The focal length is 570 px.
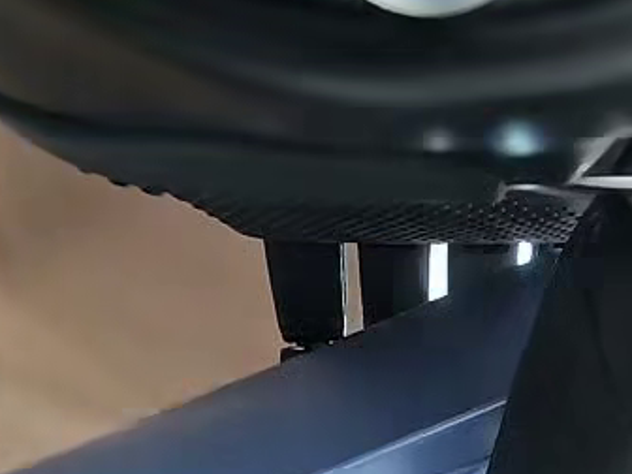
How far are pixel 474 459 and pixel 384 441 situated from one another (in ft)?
0.052

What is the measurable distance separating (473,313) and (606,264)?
4.7 centimetres

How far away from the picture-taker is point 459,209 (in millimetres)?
76

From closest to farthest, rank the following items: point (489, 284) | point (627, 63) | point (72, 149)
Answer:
1. point (627, 63)
2. point (72, 149)
3. point (489, 284)

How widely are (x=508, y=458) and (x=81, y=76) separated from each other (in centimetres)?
6.0

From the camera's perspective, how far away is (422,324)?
10.3cm

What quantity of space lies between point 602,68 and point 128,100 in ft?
0.137

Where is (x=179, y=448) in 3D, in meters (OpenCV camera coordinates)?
(-0.025, 0.039, 0.107)

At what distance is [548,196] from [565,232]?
1.1 centimetres

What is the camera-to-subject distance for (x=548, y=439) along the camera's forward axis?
0.193 feet

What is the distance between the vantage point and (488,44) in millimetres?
48

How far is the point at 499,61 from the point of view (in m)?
0.047

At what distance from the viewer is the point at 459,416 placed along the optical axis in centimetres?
8.8

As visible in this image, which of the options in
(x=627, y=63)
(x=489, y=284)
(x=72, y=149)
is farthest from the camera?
(x=489, y=284)

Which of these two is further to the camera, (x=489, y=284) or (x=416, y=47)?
(x=489, y=284)

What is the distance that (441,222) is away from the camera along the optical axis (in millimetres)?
82

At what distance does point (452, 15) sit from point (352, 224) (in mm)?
42

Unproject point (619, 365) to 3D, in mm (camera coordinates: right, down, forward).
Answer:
(30, 12, 51)

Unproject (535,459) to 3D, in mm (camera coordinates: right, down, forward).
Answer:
(25, 26, 61)

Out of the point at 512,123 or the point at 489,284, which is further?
the point at 489,284

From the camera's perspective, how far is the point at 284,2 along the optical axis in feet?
0.165

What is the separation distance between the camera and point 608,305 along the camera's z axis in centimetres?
5.3
